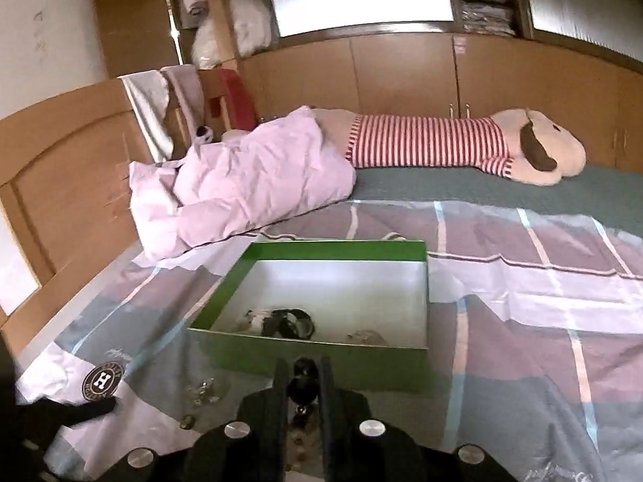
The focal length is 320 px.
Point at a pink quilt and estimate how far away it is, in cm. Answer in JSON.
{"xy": [279, 172], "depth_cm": 70.6}
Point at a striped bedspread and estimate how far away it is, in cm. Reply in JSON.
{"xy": [572, 361], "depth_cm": 28.8}
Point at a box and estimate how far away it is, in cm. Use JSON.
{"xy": [351, 286], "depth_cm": 48.9}
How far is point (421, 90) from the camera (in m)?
0.976
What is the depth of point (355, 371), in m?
0.325
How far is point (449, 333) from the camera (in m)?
0.379
